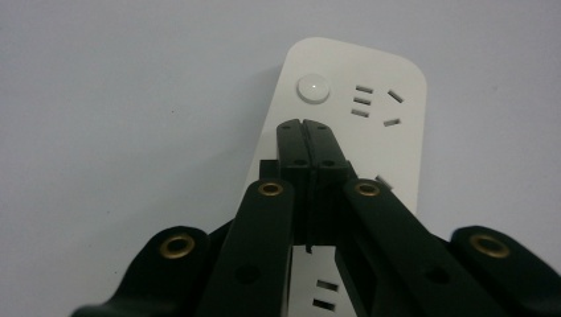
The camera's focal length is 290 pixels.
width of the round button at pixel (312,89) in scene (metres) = 0.014
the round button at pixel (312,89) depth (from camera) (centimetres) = 13.1
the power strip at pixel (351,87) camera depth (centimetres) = 13.4
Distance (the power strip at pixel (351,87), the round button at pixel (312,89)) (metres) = 0.018
